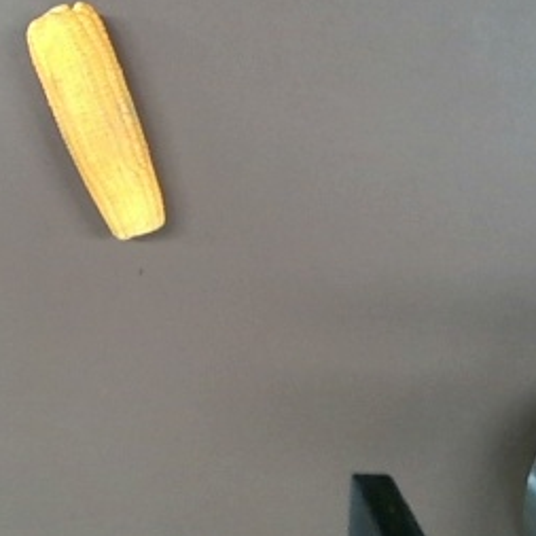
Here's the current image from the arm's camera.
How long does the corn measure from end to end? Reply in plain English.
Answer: The actual length of the corn is close to 6.0 inches.
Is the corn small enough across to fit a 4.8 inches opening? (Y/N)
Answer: Y
